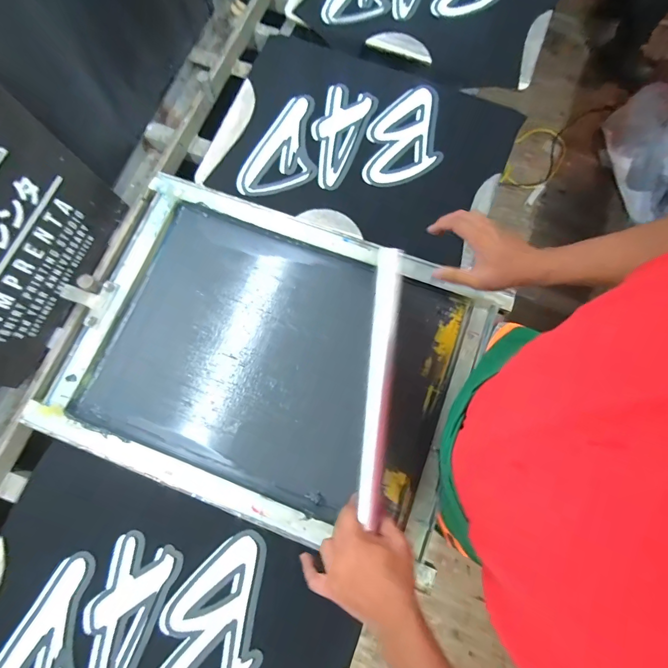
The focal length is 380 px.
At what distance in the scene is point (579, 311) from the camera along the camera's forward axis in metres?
0.355

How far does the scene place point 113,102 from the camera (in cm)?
69.1

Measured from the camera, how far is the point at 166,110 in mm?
814

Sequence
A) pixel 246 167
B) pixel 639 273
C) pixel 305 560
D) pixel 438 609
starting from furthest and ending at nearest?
pixel 438 609, pixel 246 167, pixel 305 560, pixel 639 273

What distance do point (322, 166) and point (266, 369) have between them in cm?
41.0

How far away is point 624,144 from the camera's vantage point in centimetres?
172.5

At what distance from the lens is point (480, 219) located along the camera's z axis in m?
0.517

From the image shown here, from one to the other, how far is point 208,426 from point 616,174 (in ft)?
6.915

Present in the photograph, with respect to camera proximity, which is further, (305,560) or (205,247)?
(205,247)

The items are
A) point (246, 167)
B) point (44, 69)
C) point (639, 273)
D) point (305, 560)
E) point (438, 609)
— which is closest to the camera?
point (639, 273)

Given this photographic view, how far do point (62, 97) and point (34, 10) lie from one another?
0.104m

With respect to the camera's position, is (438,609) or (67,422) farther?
(438,609)

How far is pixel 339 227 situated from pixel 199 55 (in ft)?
1.729

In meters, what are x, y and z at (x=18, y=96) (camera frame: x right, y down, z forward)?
(-0.429, -0.323, 0.511)

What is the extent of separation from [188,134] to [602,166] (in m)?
1.888

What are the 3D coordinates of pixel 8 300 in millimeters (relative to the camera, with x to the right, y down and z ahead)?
(-509, -52, 587)

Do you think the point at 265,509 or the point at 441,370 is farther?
the point at 441,370

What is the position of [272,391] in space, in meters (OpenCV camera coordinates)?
(-0.102, 0.094, 0.618)

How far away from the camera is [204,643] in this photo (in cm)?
55.5

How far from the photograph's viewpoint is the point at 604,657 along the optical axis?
0.194 metres

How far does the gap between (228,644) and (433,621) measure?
3.216 ft

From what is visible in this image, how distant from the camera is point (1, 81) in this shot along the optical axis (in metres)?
0.485

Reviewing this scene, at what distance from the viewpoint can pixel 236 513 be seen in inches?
22.18
